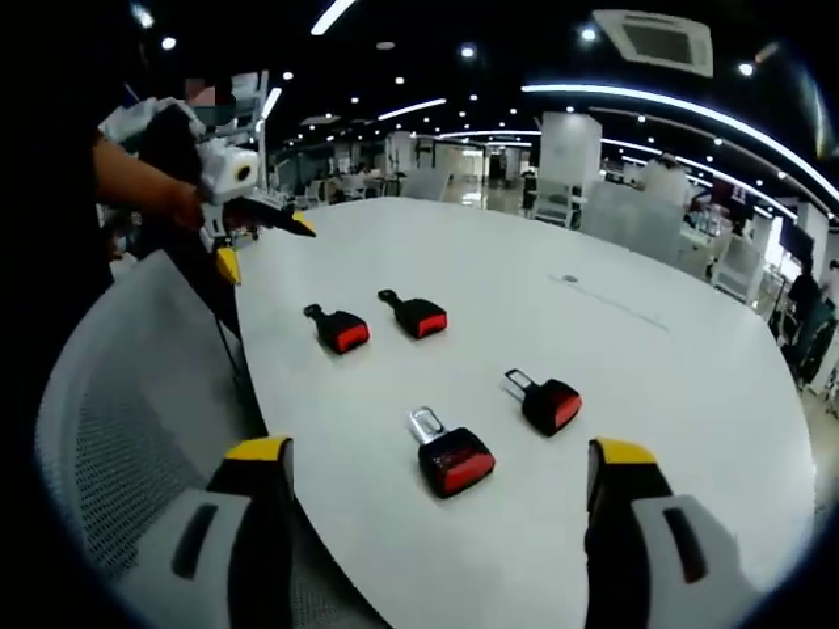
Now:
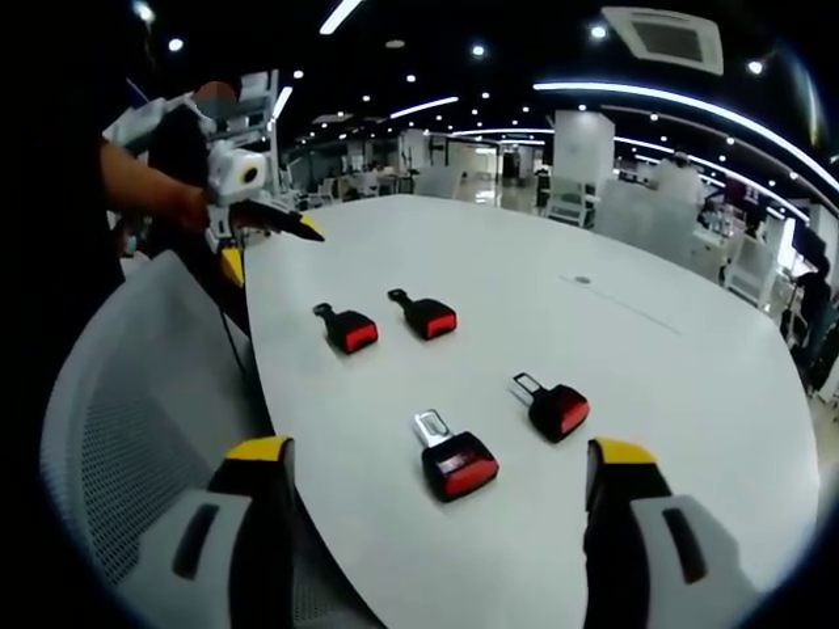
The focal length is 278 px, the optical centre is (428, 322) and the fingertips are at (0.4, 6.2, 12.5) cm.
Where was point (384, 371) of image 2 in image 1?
[376, 370]
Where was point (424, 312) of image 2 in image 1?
[414, 312]
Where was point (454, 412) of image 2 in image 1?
[447, 409]
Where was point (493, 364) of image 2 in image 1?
[484, 362]
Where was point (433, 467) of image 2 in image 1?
[430, 463]
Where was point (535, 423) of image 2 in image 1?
[528, 418]
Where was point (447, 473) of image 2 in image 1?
[444, 469]
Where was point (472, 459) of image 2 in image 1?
[469, 454]
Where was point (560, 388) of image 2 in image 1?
[552, 383]
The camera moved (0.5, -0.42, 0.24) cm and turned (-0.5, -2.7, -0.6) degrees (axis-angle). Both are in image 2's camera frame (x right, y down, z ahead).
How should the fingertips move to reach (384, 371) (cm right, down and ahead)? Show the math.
Same point in image 1: (376, 370)
Lens distortion: small
With the camera's turn undone = (376, 370) rotated by (0.5, 2.7, 0.6) degrees = (389, 367)
Shift in x = 389 - 384 = 5 px, too small to triangulate
Depth ≈ 31.6 cm
Right of the camera ≈ -5.1 cm
Down from the camera ≈ 5.7 cm
From the fingertips = (right, down, depth) - fingertips = (-5.1, 5.7, 31.6) - (0.4, 6.2, 12.5) = (-5.5, -0.5, 19.1) cm
Between the fingers? no
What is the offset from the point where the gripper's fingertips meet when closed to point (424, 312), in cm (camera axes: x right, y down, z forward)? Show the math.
Same point in image 1: (414, 312)
Lens distortion: small
With the camera's turn undone = (414, 312) rotated by (0.5, 2.7, 0.6) degrees = (427, 310)
Shift in x = 427 - 424 = 3 px, too small to triangulate
Depth ≈ 37.5 cm
Right of the camera = (x - centre x) * depth / focal length = (424 - 428) * 37.5 / 278 = -0.5 cm
Down from the camera = (y - centre y) * depth / focal length = (312 - 322) * 37.5 / 278 = -1.3 cm
From the fingertips = (right, down, depth) - fingertips = (-0.5, -1.3, 37.5) - (0.4, 6.2, 12.5) = (-0.9, -7.5, 25.0) cm
Between the fingers? no
